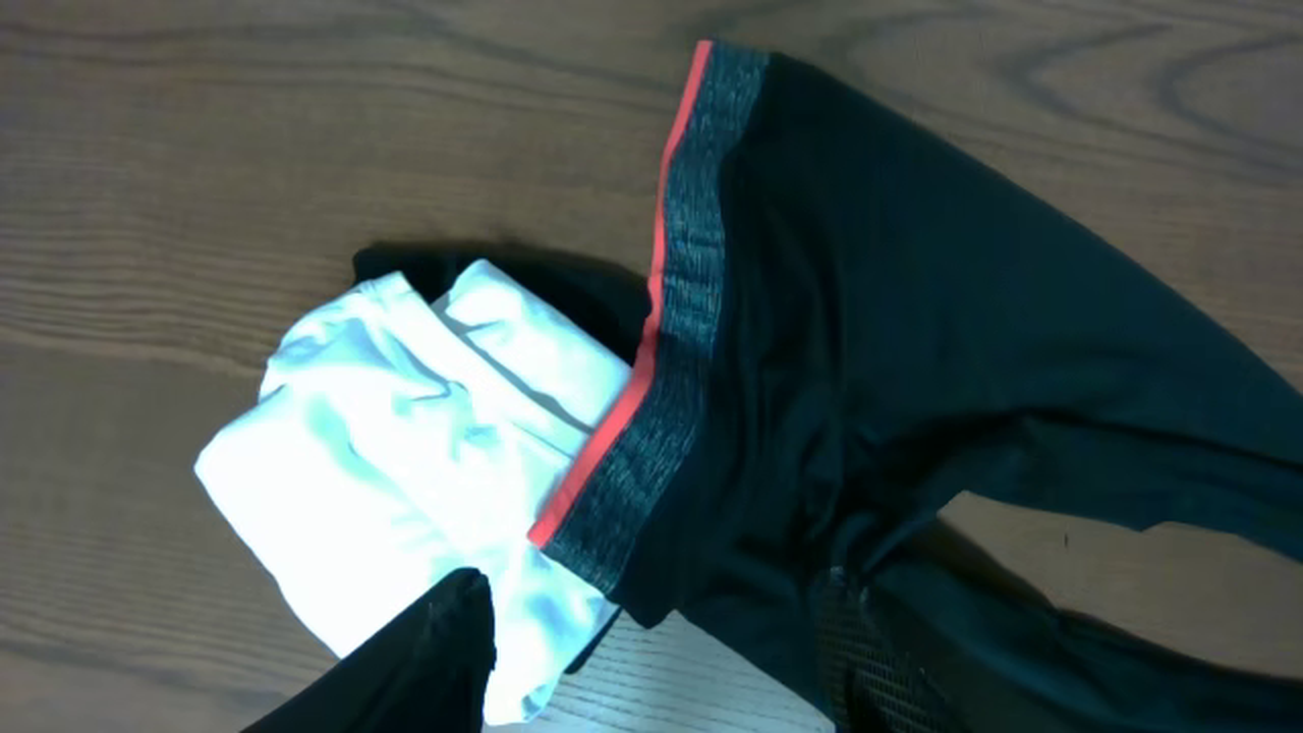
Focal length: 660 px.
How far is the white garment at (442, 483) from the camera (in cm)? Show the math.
Physical size ≈ 20.0 cm
Edge pixels: (327, 645), (563, 315)
Size in the image = √((563 − 327)² + (645 − 315)²) = 406 px
Depth = focal length × physical size / size in the image = 660 × 20.0 / 406 = 32.5 cm
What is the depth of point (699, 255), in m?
0.397
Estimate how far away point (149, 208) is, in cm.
43.2
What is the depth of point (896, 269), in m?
0.402
